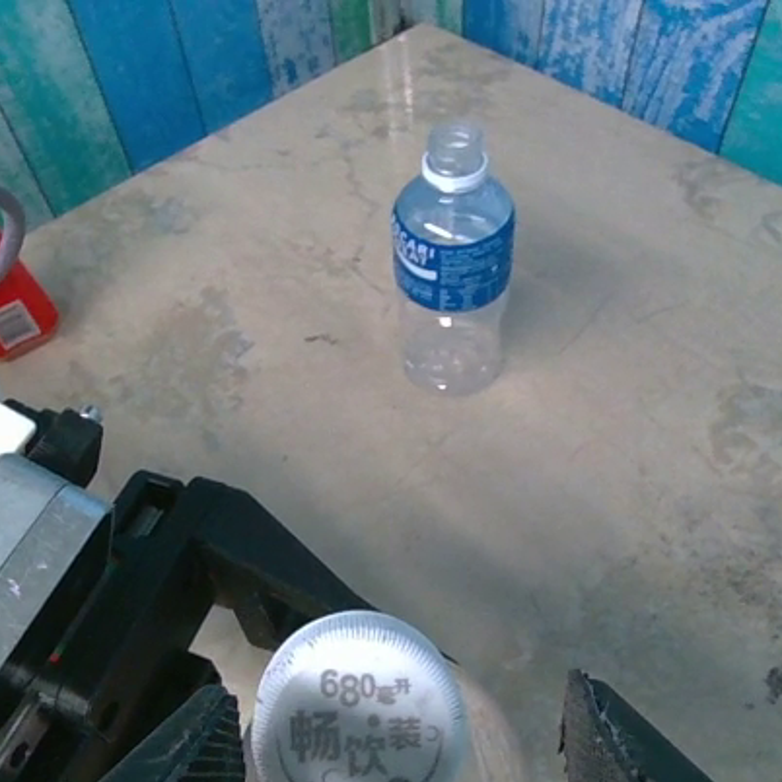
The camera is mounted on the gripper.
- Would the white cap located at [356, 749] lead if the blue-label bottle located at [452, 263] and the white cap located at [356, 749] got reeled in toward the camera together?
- Yes
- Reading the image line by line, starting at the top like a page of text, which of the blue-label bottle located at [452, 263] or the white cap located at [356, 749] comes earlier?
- The blue-label bottle
